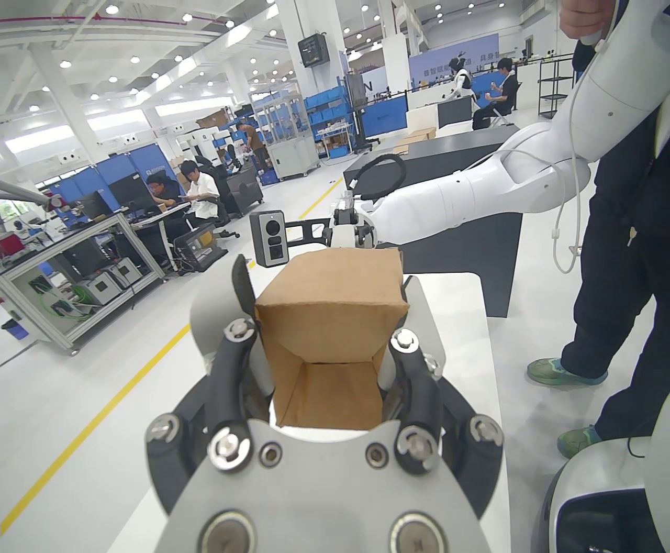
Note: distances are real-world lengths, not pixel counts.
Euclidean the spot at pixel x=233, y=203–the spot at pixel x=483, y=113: 4.11 m.
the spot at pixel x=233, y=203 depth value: 4.06 m.
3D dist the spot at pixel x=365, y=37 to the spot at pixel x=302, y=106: 2.78 m.
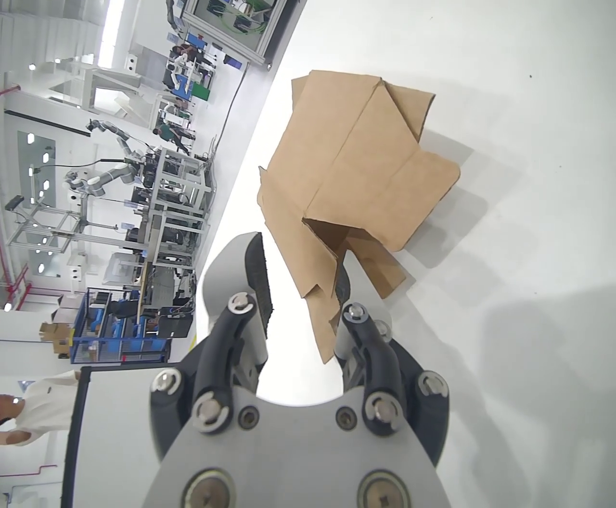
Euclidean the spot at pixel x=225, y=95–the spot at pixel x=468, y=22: 4.85 m.
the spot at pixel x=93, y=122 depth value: 3.19 m.
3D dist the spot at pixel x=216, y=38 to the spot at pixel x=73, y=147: 5.29 m.
